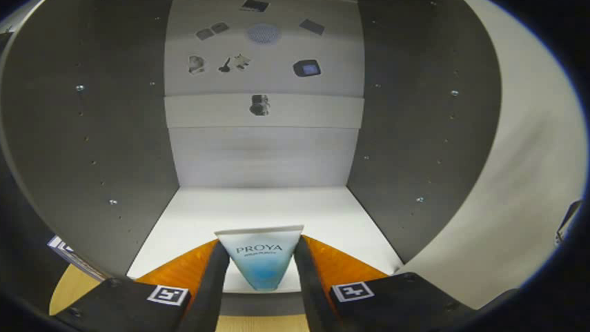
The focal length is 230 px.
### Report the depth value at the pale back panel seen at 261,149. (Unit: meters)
0.418 m

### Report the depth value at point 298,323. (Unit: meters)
0.341 m

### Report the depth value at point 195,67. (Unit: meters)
0.331 m

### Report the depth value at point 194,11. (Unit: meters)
0.280 m

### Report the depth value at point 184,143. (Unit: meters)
0.387 m

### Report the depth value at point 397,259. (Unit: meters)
0.267 m

